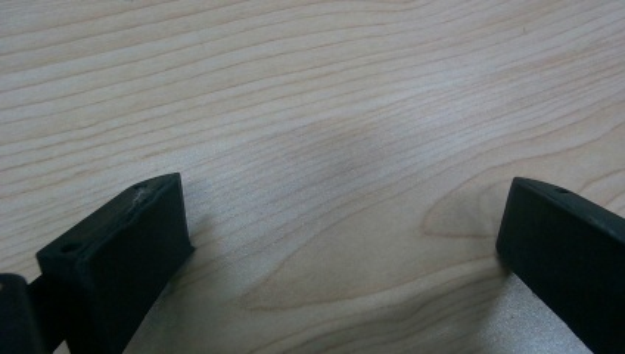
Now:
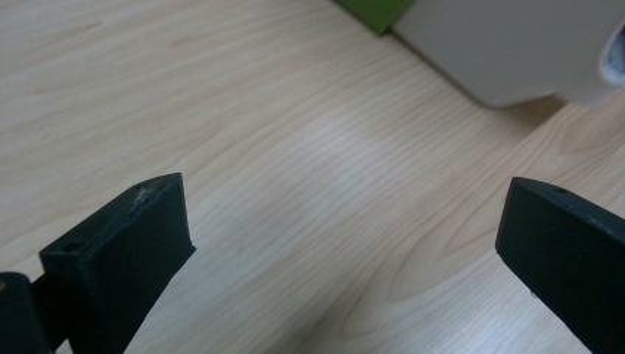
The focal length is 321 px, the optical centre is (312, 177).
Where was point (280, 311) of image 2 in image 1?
[579, 95]
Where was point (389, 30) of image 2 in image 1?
out of view
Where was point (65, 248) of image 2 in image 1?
on the gripper
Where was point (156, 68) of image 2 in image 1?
out of view
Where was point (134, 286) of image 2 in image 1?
on the gripper
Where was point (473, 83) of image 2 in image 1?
out of view
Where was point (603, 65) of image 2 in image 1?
out of view
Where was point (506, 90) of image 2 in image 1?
out of view
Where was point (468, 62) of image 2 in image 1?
out of view
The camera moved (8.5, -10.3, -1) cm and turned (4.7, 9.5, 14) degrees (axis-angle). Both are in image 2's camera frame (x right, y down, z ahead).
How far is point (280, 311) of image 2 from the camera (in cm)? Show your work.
Same point in image 1: (579, 95)
Lens distortion: small
With the camera's turn undone = (579, 95) rotated by (-4.7, -9.5, -14) degrees = (475, 81)
Parallax in y = 81 - 311 = -230 px
Pixels from centre = 81 - 177 = -96 px
Depth = (focal length * move down - pixels from centre * move ahead) / parallax = (321 * (-10.3) - (-96) * (-1)) / (-230) = (-3306.3 - 96) / (-230) = -3402.3 / (-230) = 14.8 cm
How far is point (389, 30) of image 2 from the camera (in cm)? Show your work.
Same point in image 1: out of view, so can't triangulate
Estimated depth: about 25.0 cm
